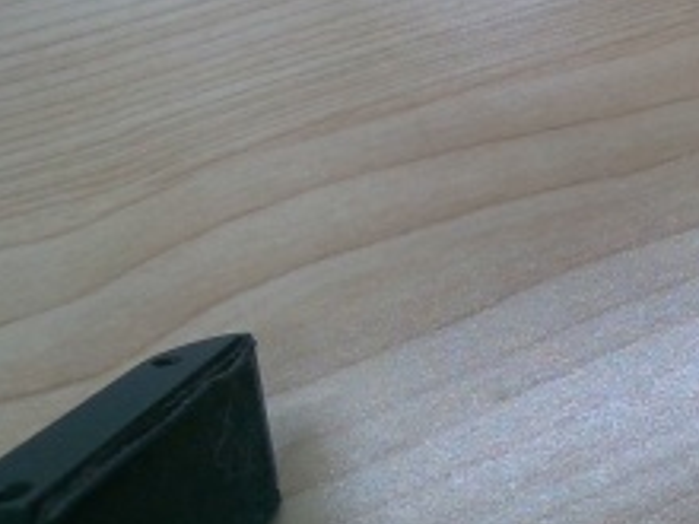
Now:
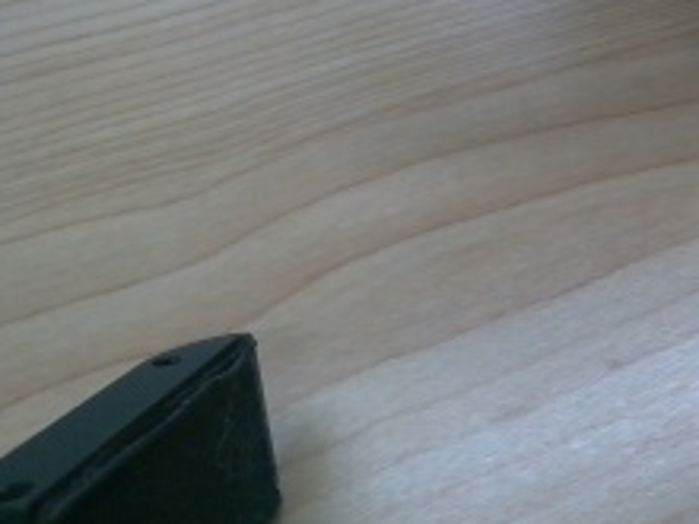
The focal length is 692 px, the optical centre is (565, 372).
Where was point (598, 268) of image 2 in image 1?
[493, 294]
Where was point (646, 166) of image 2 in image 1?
[546, 188]
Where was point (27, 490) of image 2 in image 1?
on the gripper
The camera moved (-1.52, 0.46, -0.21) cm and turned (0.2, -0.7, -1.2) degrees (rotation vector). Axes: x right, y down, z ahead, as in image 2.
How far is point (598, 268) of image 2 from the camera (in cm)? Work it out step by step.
Same point in image 1: (493, 294)
Lens distortion: small
Without the rotation = (493, 294) rotated by (-0.2, 0.7, 1.2) degrees = (503, 295)
Shift in x = 503 - 598 = -95 px
Pixels from centre = 503 - 565 = -62 px
Depth = (focal length * move right - pixels from centre * move ahead) / shift = (692 * (-1.52) - (-62) * (-0.21)) / (-95) = (-1051.84 - 13.02) / (-95) = -1064.86 / (-95) = 11.2 cm
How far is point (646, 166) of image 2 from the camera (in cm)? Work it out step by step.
Same point in image 1: (546, 188)
Lens distortion: small
Without the rotation = (546, 188) rotated by (-0.2, 0.7, 1.2) degrees = (558, 190)
Shift in x = 558 - 646 = -88 px
Pixels from centre = 558 - 565 = -7 px
Depth = (focal length * move right - pixels from centre * move ahead) / shift = (692 * (-1.52) - (-7) * (-0.21)) / (-88) = (-1051.84 - 1.47) / (-88) = -1053.31 / (-88) = 12.0 cm
